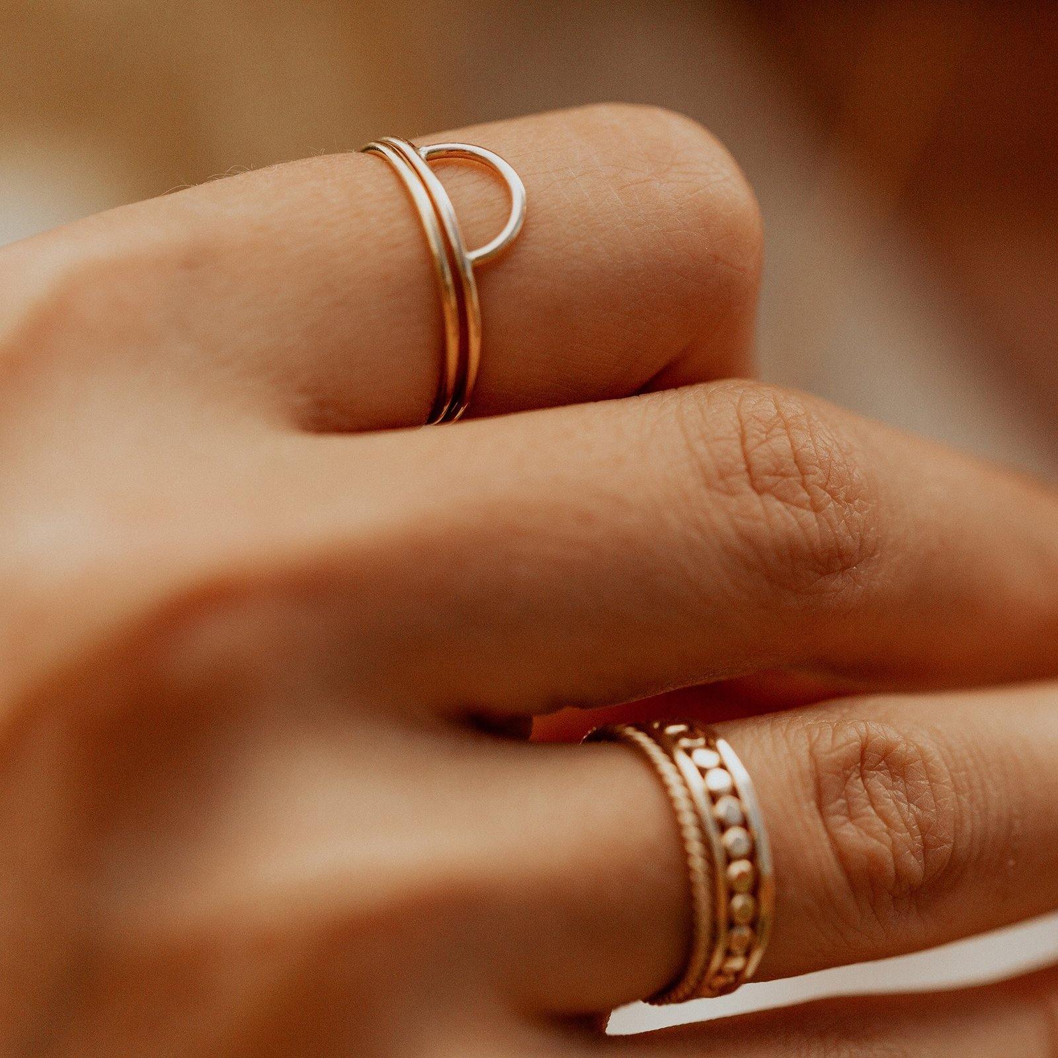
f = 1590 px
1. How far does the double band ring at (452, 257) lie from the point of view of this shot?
0.101 meters
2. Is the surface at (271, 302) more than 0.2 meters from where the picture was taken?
Nope
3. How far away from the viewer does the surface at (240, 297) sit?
0.099 meters
